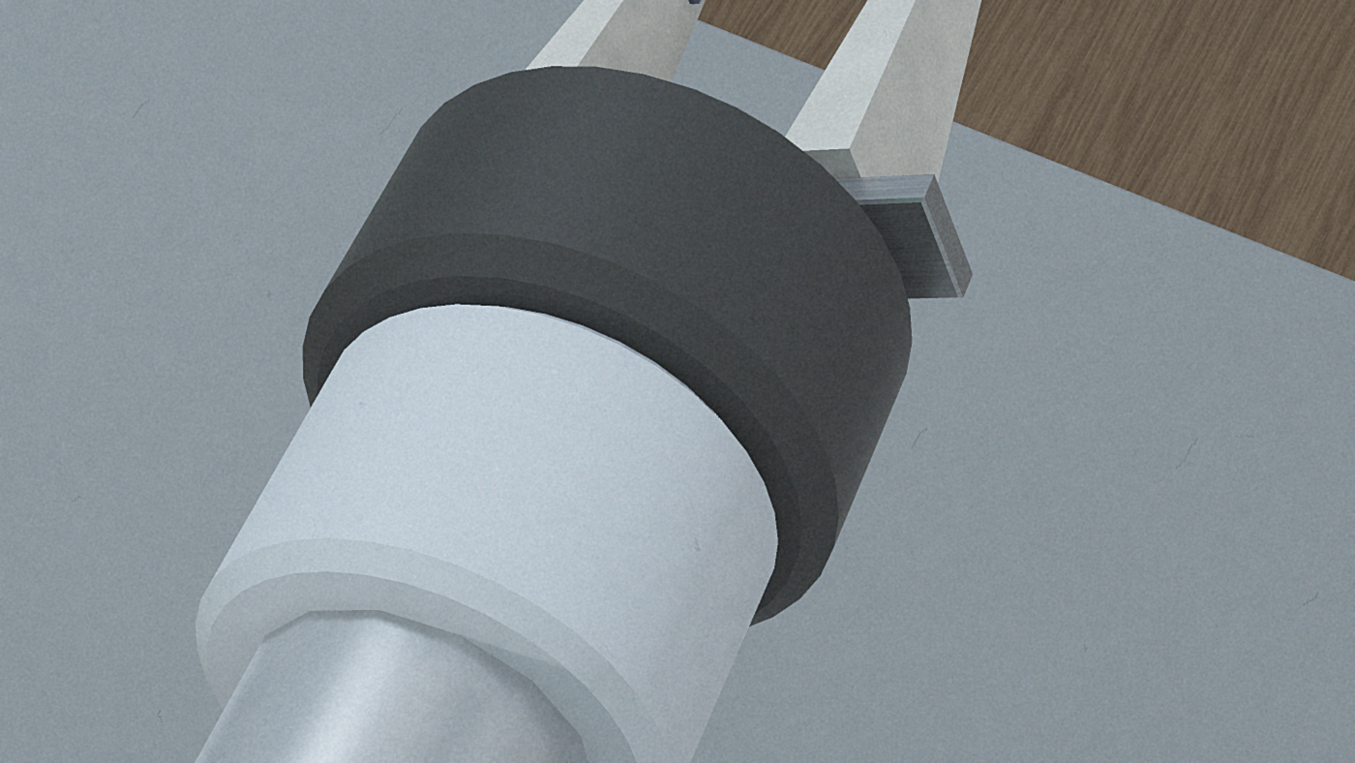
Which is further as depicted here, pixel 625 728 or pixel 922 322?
pixel 922 322

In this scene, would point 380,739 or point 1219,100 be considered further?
point 1219,100

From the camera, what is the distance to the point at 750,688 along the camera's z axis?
32.09 inches

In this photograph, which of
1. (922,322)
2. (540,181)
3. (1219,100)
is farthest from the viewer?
(1219,100)

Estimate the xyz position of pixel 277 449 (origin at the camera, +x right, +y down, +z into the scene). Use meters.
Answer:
(-0.101, 0.017, 0.850)

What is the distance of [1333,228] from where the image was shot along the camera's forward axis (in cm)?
181.2

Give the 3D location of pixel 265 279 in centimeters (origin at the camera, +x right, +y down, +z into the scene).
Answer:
(-10.7, -2.7, 87.7)

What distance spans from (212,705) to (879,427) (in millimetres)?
365

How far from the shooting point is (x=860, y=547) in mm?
835

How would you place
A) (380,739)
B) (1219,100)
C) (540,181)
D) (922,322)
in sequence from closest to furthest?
(380,739) → (540,181) → (922,322) → (1219,100)

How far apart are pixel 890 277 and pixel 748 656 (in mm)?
349

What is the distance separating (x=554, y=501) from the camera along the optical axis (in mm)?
431

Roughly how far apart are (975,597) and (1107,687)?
0.130ft

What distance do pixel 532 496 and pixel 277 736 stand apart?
4.5 cm

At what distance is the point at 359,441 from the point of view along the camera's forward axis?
1.444 ft

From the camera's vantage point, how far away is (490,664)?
0.427m

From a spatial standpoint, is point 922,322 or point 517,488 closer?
point 517,488

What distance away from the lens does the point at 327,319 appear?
47.4 cm

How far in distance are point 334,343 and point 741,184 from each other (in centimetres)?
6.2

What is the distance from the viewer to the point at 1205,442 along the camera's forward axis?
2.789 ft

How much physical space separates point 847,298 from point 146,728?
15.17 inches

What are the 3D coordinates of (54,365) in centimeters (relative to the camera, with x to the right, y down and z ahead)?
(-16.0, -0.4, 86.4)

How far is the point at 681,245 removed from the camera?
454 mm
